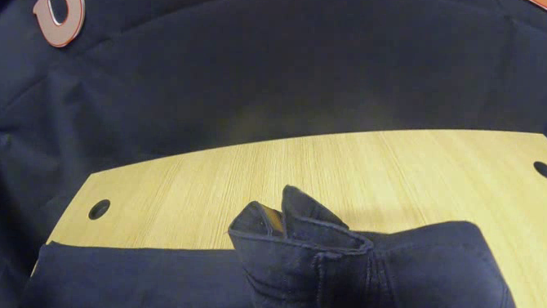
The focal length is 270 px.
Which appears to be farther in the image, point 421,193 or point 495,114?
point 495,114

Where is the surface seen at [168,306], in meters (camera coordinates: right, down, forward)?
(-0.093, 0.138, 0.172)

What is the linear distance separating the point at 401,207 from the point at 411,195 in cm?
2.8

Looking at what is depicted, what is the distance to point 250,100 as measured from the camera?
0.402 m

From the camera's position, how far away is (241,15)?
312 mm

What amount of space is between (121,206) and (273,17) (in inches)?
14.96

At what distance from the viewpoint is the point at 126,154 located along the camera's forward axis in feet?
1.505

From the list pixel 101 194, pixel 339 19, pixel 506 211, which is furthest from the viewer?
pixel 101 194

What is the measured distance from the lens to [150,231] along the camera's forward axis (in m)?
0.295

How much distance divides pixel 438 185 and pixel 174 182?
37.7 cm

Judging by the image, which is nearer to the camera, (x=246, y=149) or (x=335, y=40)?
(x=335, y=40)

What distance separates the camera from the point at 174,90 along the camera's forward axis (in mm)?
383

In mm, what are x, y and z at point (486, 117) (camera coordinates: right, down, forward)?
(405, -112, 385)

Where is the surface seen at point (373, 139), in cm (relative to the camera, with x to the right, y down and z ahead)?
(15.8, -3.2, 40.0)

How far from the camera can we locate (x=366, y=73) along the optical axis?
36.9cm

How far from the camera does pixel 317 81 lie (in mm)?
381

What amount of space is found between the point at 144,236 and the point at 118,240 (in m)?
0.047

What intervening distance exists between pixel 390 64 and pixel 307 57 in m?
0.127

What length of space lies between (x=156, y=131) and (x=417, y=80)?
1.457 ft

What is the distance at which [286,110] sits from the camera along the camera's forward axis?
0.414 meters

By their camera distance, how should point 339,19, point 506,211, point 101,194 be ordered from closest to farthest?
point 506,211 < point 339,19 < point 101,194

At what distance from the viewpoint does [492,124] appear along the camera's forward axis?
1.282 feet

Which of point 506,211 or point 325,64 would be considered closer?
point 506,211
